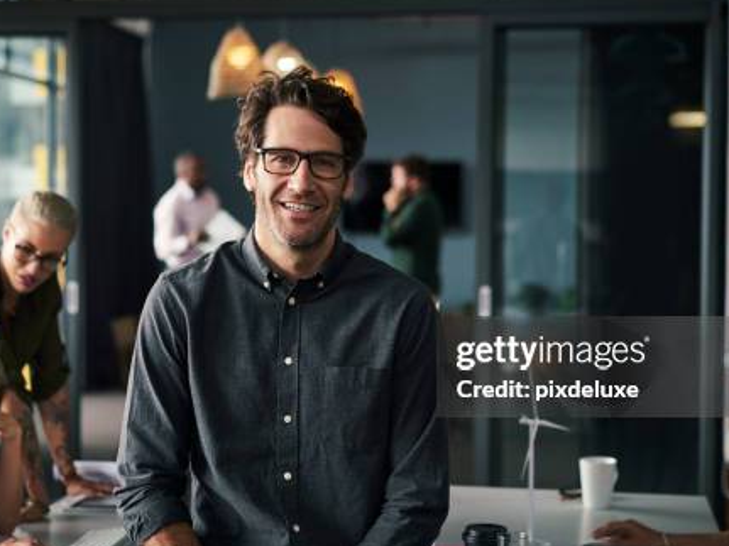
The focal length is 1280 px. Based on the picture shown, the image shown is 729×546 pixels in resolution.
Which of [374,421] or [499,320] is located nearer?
[374,421]

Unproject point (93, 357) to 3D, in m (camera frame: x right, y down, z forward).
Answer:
(-1.90, 0.59, 8.95)

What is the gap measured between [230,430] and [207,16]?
3517 millimetres

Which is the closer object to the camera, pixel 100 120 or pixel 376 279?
pixel 376 279

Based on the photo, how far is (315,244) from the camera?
2.08 m

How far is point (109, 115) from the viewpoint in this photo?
30.9 ft

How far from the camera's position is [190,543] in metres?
2.09

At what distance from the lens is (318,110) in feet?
6.76

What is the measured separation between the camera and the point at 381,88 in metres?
10.3

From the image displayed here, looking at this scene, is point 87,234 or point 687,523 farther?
point 87,234

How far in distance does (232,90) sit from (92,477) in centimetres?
446

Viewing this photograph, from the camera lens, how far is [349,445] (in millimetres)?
2101

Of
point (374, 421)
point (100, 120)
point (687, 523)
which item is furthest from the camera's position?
point (100, 120)

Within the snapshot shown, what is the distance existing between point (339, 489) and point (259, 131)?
60cm

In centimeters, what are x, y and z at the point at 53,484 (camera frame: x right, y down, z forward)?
(-139, 94, 569)

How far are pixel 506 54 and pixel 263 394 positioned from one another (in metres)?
3.38

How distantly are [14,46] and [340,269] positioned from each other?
4128 millimetres

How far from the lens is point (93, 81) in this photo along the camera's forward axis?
9197 millimetres

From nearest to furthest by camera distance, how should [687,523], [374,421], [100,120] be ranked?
[374,421]
[687,523]
[100,120]

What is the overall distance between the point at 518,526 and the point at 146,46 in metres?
7.84

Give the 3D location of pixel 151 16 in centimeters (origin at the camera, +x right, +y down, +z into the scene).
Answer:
(-89, -108, 531)

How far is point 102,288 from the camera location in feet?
30.1

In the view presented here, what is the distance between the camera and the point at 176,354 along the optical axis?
2.13 metres
